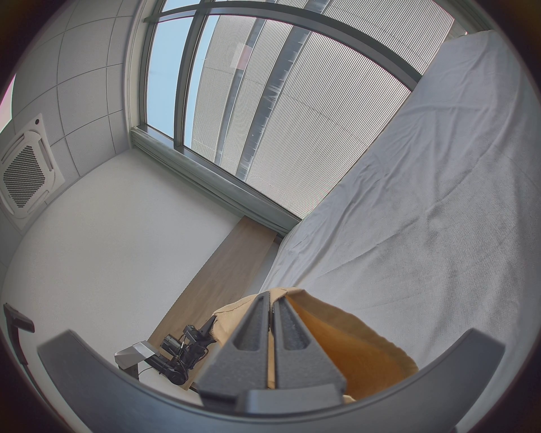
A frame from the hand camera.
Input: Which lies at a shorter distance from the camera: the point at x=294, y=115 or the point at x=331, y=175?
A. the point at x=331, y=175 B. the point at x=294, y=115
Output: B
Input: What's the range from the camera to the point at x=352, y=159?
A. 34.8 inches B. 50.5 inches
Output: A
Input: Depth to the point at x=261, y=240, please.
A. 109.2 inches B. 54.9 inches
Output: B
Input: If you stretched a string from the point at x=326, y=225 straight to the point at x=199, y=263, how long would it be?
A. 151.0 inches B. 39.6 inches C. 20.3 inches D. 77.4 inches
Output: B
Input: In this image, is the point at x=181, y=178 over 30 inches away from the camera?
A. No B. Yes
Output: B
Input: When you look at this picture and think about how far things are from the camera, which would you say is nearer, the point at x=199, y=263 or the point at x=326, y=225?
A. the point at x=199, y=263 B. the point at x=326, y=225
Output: B
